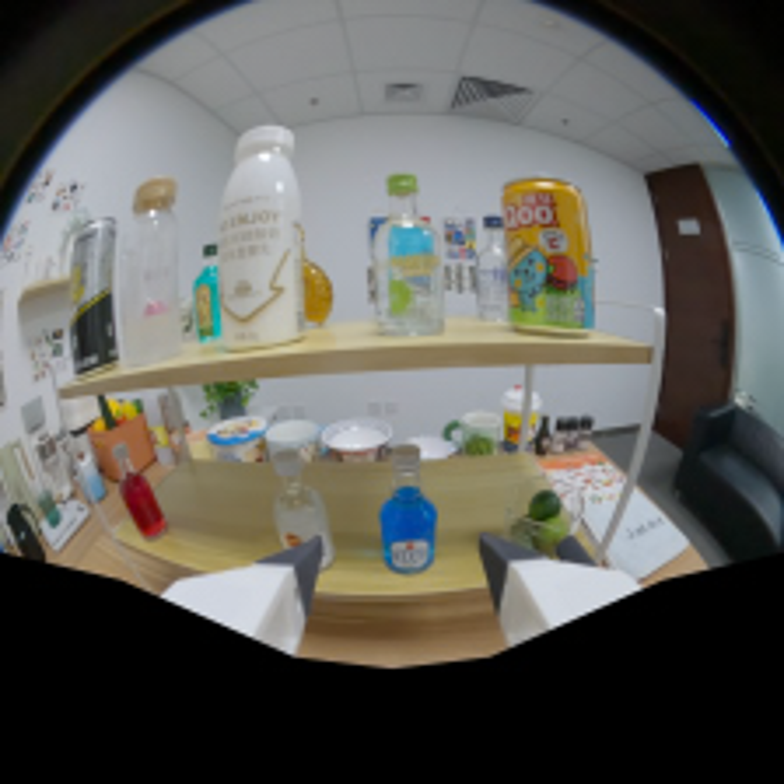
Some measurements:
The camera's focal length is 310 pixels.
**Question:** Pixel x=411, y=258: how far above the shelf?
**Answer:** Roughly 8.4 inches.

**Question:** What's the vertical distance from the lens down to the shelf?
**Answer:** Roughly 7.6 inches.

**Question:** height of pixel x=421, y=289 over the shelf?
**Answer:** Roughly 7.7 inches.

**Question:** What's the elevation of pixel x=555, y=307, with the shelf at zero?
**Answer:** Roughly 7.4 inches.

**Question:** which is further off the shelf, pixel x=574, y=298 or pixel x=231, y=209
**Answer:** Pixel x=231, y=209.

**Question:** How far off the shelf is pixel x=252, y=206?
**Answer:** Roughly 9.9 inches.

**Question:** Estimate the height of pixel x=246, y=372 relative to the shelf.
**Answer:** Roughly 6.5 inches.

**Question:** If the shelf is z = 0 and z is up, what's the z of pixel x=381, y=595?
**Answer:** Roughly 0.0 inches.

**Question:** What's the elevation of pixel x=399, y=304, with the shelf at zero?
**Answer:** Roughly 7.4 inches.

